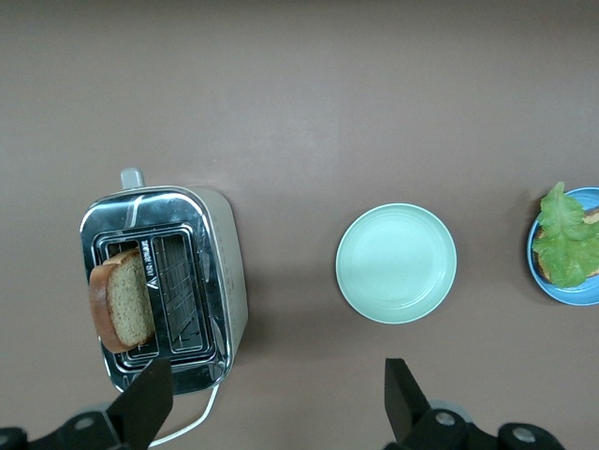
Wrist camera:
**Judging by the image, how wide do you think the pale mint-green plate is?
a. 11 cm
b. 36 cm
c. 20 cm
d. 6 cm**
c

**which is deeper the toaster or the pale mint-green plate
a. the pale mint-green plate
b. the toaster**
a

